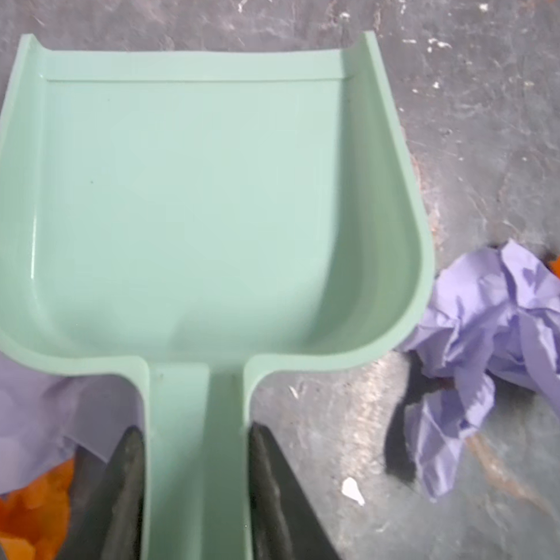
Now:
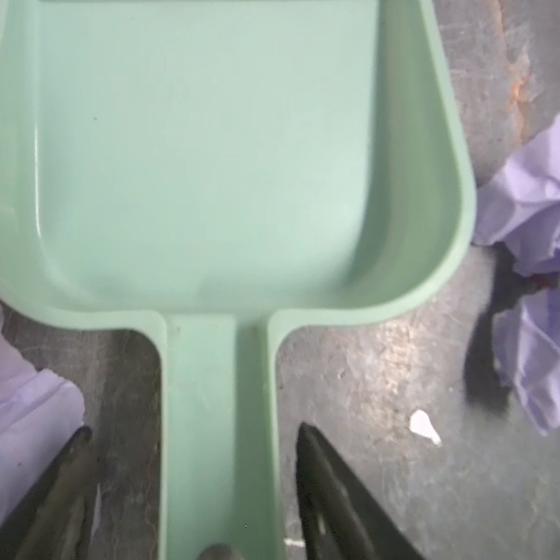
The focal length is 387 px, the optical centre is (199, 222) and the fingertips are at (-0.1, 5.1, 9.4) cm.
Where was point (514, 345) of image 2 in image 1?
[417, 431]
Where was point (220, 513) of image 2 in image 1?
[193, 548]
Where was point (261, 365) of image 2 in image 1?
[234, 411]
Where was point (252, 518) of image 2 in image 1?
[220, 553]
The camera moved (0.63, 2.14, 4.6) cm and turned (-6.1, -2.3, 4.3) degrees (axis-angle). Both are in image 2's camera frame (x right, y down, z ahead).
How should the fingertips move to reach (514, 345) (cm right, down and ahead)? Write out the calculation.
In image 1: (417, 431)
Lens distortion: small
Without the rotation = (417, 431) rotated by (6.1, 2.3, -4.3) degrees = (440, 368)
Disparity in x = 440 − 514 = -74 px
Pixels from centre = 440 − 199 = 241 px
Depth = (focal length × move right − pixels from centre × move ahead) ÷ disparity = (387 × 0.63 − 241 × 4.6) ÷ (-74) = (243.81 − 1108.6) ÷ (-74) = -864.79 ÷ (-74) = 11.7 cm
Right of the camera ≈ 9.6 cm
Down from the camera ≈ 3.5 cm
Offset = (right, down, depth) − fingertips = (9.6, 3.5, 11.7) − (-0.1, 5.1, 9.4) = (9.7, -1.6, 2.3) cm
Between the fingers? no
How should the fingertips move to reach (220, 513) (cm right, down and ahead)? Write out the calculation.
In image 1: (193, 548)
Lens distortion: small, but non-square pixels can throw off triangulation
Estimated depth ≈ 8.4 cm
Right of the camera ≈ 0.5 cm
Down from the camera ≈ 5.9 cm
Offset = (right, down, depth) − fingertips = (0.5, 5.9, 8.4) − (-0.1, 5.1, 9.4) = (0.6, 0.8, -1.0) cm
Between the fingers? yes
